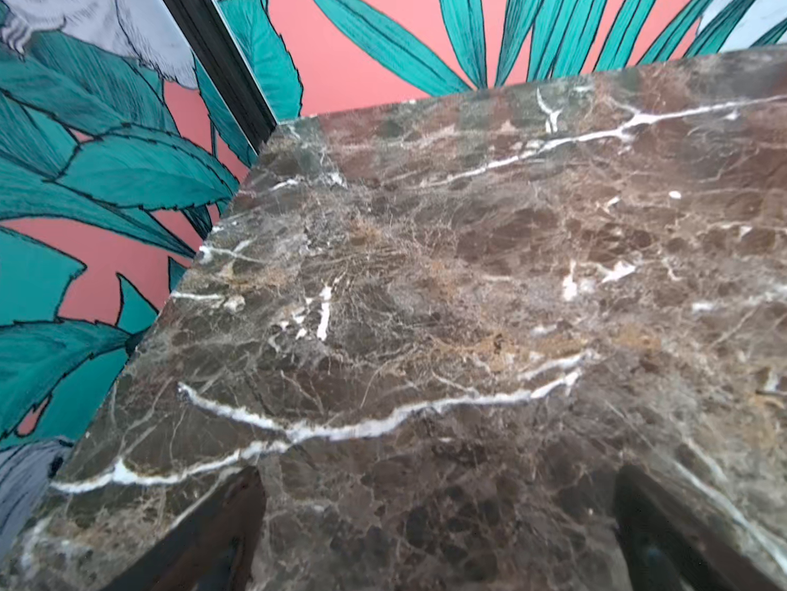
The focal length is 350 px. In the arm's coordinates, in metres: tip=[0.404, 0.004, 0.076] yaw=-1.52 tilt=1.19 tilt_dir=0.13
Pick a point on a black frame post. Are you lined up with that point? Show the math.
Black frame post: pixel (215, 54)
Where the gripper would land if lowered vertically: (465, 529)
Gap right in the picture ≈ -0.223 m
Gap up in the picture ≈ 0.374 m
Picture right, in the arm's axes = (cos(yaw), sin(yaw)) = (cos(-1.52), sin(-1.52)) = (0.051, -0.999)
Picture up, in the arm's axes = (-sin(yaw), cos(yaw)) = (0.999, 0.051)
Move = gap right × picture right + gap up × picture up = -0.223 × (0.051, -0.999) + 0.374 × (0.999, 0.051) = (0.362, 0.242) m
Target = tip + move = (0.404, 0.004) + (0.362, 0.242) = (0.766, 0.246) m
Distance to move = √(0.362² + 0.242²) = 0.435 m
Lined up (within 0.02 m)? 0.435 ≥ 0.02, so no
